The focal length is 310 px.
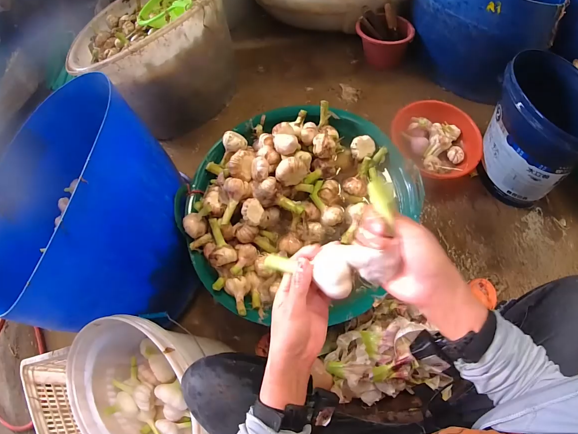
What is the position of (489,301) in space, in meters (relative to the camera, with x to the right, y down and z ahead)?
(0.487, 0.220, 0.621)

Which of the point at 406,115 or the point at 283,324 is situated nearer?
the point at 283,324

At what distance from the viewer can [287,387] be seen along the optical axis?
0.958ft

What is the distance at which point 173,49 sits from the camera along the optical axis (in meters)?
0.75

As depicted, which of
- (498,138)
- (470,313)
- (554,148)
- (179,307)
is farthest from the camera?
(179,307)

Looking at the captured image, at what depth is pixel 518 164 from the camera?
1.946 ft

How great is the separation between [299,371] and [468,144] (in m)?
0.81

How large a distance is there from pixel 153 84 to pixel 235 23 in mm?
927

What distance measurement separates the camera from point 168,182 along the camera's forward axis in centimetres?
65.0

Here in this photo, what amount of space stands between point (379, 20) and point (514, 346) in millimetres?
1094

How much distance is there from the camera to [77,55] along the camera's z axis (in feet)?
2.59

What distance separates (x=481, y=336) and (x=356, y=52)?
1149 millimetres

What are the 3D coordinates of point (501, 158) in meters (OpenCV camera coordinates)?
(0.544, -0.144, 0.641)

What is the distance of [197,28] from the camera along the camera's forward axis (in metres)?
0.76

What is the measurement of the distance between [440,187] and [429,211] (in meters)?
0.10

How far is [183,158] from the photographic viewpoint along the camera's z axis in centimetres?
101.6

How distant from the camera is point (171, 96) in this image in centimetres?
89.6

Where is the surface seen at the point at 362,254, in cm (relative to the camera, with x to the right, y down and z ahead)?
(7.1, 3.7, 29.2)

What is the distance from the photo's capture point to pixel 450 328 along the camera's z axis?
0.27 metres

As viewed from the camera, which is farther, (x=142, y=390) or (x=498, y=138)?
(x=498, y=138)

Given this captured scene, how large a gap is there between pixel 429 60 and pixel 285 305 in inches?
40.93

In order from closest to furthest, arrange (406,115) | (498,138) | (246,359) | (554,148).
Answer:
(246,359) → (554,148) → (498,138) → (406,115)
